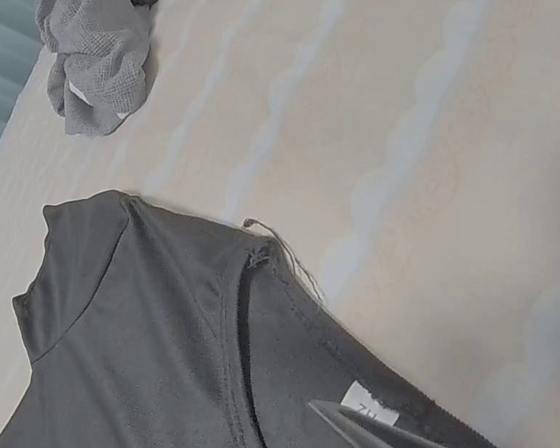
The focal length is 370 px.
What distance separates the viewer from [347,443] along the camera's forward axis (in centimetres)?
8.0

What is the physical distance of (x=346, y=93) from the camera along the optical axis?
0.182 m

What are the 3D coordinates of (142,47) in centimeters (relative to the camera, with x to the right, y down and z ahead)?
(-12.0, -17.1, 32.3)

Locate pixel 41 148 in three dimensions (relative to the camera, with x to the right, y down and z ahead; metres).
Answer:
(-0.385, -0.132, 0.529)

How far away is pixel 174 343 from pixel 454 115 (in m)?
0.164

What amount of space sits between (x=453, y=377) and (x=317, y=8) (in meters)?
0.194

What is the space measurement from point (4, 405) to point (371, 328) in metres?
0.409

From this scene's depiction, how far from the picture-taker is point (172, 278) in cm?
21.2

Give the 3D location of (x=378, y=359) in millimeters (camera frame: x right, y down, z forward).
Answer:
(36, 46, 134)

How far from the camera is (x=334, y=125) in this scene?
181 mm

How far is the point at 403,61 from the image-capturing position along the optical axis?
0.548 ft

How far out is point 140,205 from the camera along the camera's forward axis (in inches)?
9.78

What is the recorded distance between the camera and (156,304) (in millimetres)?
207

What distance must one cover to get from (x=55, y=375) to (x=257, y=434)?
202 millimetres

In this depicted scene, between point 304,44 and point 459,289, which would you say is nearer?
point 459,289

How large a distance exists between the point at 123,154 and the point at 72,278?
0.394 ft

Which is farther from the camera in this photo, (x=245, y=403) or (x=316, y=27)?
(x=316, y=27)

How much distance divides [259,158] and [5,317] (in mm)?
427

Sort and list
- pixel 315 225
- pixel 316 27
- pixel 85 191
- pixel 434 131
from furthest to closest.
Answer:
pixel 85 191 → pixel 316 27 → pixel 315 225 → pixel 434 131

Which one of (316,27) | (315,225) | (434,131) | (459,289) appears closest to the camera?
(459,289)

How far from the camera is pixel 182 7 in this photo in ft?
1.082

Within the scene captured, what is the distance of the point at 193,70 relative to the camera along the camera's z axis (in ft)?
0.906

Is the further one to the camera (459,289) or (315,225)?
(315,225)
